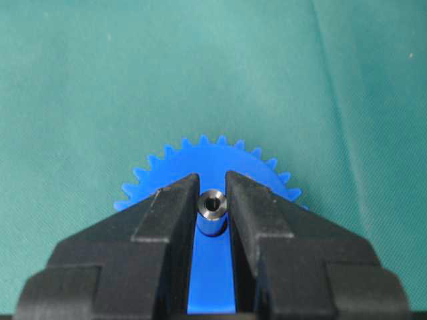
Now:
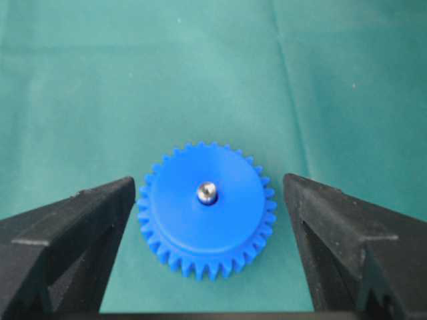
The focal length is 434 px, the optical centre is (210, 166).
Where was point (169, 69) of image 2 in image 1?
[161, 30]
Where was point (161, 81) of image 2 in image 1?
[150, 46]
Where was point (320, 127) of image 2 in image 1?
[366, 113]
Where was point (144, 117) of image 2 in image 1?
[126, 97]
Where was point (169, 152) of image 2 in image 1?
[160, 146]
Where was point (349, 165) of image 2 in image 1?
[405, 165]
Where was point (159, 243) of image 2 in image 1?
hidden
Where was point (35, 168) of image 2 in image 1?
out of view
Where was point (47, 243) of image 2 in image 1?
on the gripper
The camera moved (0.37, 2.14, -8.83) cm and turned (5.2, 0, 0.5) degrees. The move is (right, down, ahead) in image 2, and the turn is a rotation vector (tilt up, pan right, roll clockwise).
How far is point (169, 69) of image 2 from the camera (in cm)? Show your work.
In image 1: (161, 30)
Lens distortion: small
Without the rotation = (161, 30) rotated by (-5.2, 0, -0.5) degrees = (161, 73)
Parallax in x = 161 - 169 = -8 px, too small to triangulate
Estimated depth: about 35.3 cm
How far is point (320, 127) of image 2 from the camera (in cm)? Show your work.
In image 1: (366, 113)
Lens distortion: small
Without the rotation = (366, 113) rotated by (-5.2, 0, -0.5) degrees = (365, 151)
Parallax in x = 365 - 320 = 45 px
Pixels from centre = 365 - 210 = 155 px
Depth = (focal length * move right - pixels from centre * move ahead) / parallax = (434 * 0.37 - 155 * (-8.83)) / 45 = (160.58 - (-1368.65)) / 45 = 1529.23 / 45 = 34.0 cm
